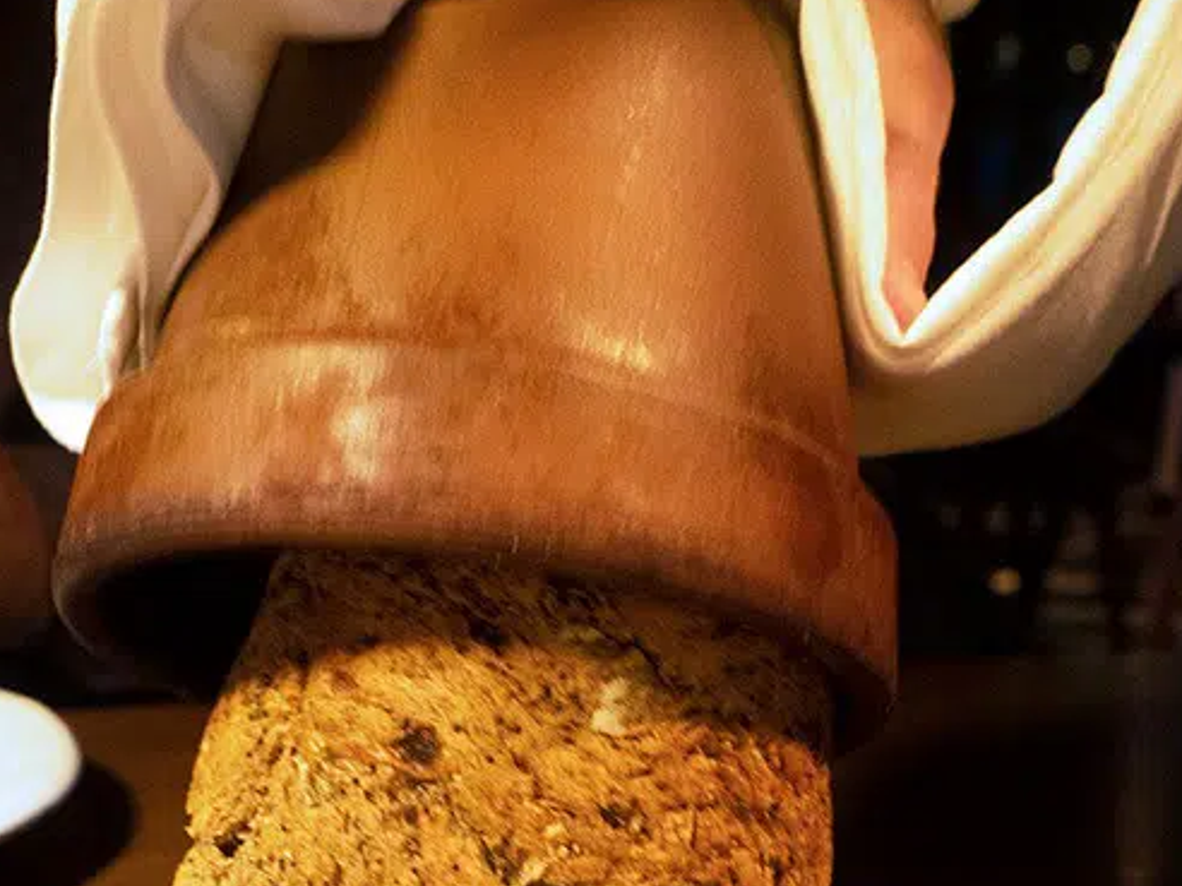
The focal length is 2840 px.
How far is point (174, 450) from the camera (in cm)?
48.2
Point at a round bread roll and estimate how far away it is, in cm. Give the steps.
Position in the image: (500, 841)
Edges: (183, 860), (827, 817)
Span in pixels = sqrt((827 - 183)**2 + (860 - 817)**2) = 645 px
Actual span ~ 11.3 cm
Distance from the camera = focal length * actual span / span in pixels = 2840 * 11.3 / 645 = 49.8 cm
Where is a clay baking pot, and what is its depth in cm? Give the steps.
Position in the image: (510, 315)
Edges: (56, 575), (806, 150)
Span in pixels = sqrt((806 - 56)**2 + (575 - 150)**2) = 862 px
Actual span ~ 14.7 cm
Distance from the camera = focal length * actual span / span in pixels = 2840 * 14.7 / 862 = 48.4 cm
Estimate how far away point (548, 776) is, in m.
0.494
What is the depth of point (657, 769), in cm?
49.8
